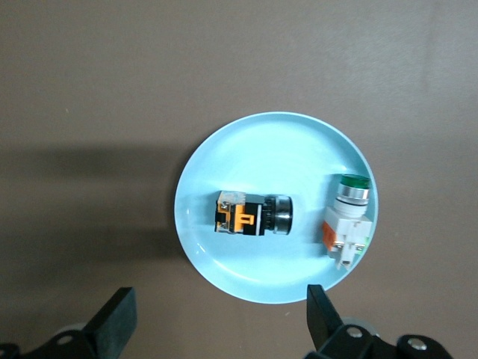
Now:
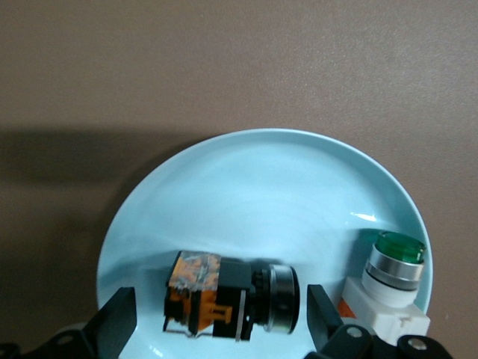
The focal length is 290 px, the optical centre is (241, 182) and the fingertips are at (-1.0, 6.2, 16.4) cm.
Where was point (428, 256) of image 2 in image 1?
[373, 187]
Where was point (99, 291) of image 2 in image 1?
[176, 213]
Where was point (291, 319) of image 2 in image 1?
[288, 225]
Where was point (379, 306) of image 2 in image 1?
[342, 216]
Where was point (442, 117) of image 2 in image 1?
[381, 101]
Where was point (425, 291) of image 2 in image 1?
[373, 210]
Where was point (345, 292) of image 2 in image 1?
[325, 215]
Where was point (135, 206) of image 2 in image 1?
[193, 163]
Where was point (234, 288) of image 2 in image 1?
[254, 203]
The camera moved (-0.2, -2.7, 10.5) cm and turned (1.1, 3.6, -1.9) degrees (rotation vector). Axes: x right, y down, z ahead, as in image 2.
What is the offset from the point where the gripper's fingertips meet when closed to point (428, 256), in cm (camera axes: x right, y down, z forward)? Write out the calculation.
In image 1: (373, 187)
Lens distortion: small
With the camera's turn undone = (373, 187) rotated by (-1.1, -3.6, 1.9) degrees = (351, 196)
Parallax in x = 351 - 428 = -77 px
Pixels from centre = 351 - 241 = 110 px
Depth = (focal length · move right - pixels from centre · move ahead) / parallax = (290 · (-0.2) - 110 · 10.5) / (-77) = (-58 - 1155) / (-77) = -1213 / (-77) = 15.8 cm
Right of the camera = (x - centre x) · depth / focal length = (428 - 241) · 15.8 / 290 = 10.2 cm
Down from the camera = (y - centre y) · depth / focal length = (256 - 182) · 15.8 / 290 = 4.0 cm
Offset = (right, down, depth) - fingertips = (10.2, 4.0, 15.8) - (-1.0, 6.2, 16.4) = (11.2, -2.2, -0.6) cm
Would the fingertips close on that exact spot? no
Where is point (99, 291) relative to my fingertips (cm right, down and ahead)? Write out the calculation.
In image 1: (176, 213)
Lens distortion: small
With the camera's turn undone = (176, 213) rotated by (-1.1, -3.6, 1.9) degrees = (155, 217)
Parallax in y = 217 - 291 = -74 px
Pixels from centre = 217 - 182 = 35 px
Depth = (focal length · move down - pixels from centre · move ahead) / parallax = (290 · (-2.7) - 35 · 10.5) / (-74) = (-783 - 367.5) / (-74) = -1150.5 / (-74) = 15.5 cm
Right of the camera = (x - centre x) · depth / focal length = (99 - 241) · 15.5 / 290 = -7.6 cm
Down from the camera = (y - centre y) · depth / focal length = (291 - 182) · 15.5 / 290 = 5.8 cm
Offset = (right, down, depth) - fingertips = (-7.6, 5.8, 15.5) - (-1.0, 6.2, 16.4) = (-6.6, -0.4, -0.9) cm
Would the fingertips close on that exact spot? no
